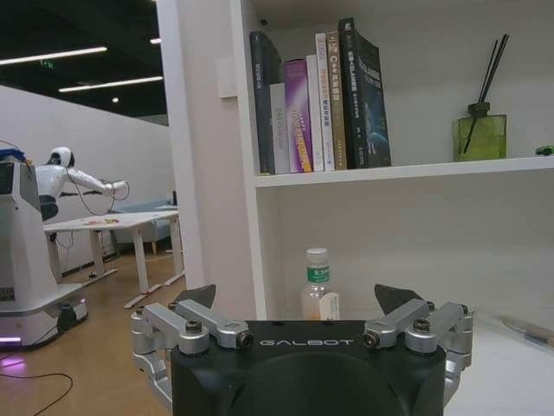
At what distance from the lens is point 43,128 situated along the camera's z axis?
4.020 m

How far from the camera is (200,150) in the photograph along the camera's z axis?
33.22 inches

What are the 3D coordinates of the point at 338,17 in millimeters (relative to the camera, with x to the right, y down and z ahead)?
(120, -393, 684)

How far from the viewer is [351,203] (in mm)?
797

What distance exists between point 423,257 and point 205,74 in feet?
2.208

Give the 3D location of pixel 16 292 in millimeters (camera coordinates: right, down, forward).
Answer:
(-1819, 554, 2353)

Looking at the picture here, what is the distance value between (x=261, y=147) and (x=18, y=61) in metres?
7.094

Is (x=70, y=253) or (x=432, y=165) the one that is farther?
(x=70, y=253)

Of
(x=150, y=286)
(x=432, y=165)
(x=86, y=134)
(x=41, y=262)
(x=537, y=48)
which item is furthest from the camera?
(x=86, y=134)

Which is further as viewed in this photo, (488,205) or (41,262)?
(41,262)

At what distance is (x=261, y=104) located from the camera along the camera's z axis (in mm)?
619

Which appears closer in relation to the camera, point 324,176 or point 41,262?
point 324,176

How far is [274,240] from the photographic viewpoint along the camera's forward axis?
74.4 centimetres

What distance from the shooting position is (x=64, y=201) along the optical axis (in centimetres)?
401.6

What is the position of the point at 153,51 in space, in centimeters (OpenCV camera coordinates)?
(-234.9, -302.9, 637.8)

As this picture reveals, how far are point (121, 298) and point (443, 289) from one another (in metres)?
3.206

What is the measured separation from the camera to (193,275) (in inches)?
34.61

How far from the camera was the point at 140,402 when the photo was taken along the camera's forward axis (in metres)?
1.710

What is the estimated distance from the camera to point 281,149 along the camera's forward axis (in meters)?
0.642

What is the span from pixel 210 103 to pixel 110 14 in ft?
18.761

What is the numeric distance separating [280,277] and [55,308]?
8.101 ft

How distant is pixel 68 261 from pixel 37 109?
6.098 ft

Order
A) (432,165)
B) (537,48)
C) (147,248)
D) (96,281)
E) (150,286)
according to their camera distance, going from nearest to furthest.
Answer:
(432,165)
(537,48)
(150,286)
(96,281)
(147,248)
